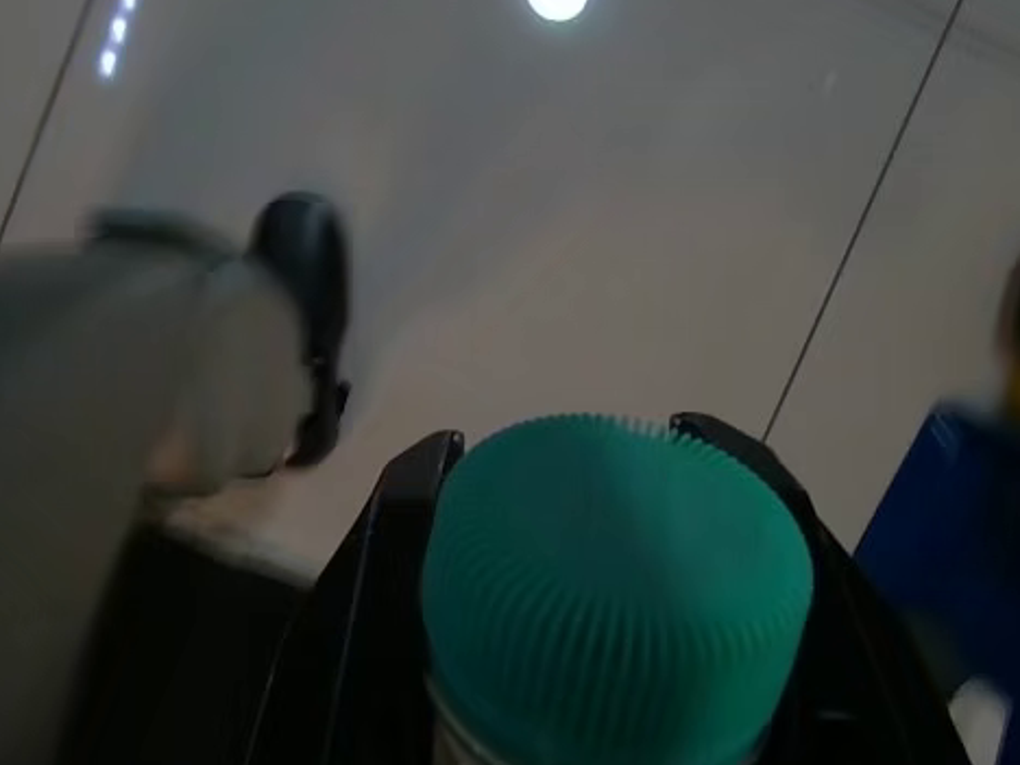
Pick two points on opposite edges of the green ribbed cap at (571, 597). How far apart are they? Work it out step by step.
Real size ≈ 2.8 cm
Opposite edges: (426, 561), (793, 653)
Size in pixels = √((793 - 426)² + (653 - 561)²) = 378 px
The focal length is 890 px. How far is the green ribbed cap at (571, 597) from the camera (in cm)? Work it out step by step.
Distance from the camera = focal length × real size / size in pixels = 890 × 2.8 / 378 = 6.6 cm
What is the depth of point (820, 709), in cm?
6.7
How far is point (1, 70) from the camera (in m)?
0.589
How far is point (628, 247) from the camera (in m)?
0.633
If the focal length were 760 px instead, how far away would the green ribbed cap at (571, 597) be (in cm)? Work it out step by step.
Distance from the camera = focal length × real size / size in pixels = 760 × 2.8 / 378 = 5.6 cm
